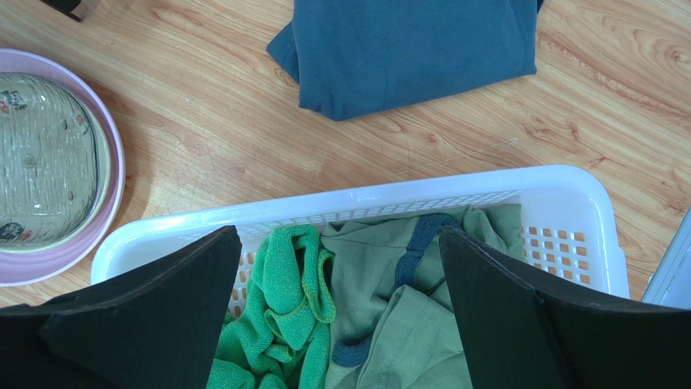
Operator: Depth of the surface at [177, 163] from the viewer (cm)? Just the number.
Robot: 32.3
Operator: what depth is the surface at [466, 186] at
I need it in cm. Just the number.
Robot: 22.9
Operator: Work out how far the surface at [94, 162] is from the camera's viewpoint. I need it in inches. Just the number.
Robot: 12.1
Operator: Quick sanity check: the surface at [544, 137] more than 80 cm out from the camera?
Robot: nope
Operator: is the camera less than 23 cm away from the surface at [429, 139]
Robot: nope
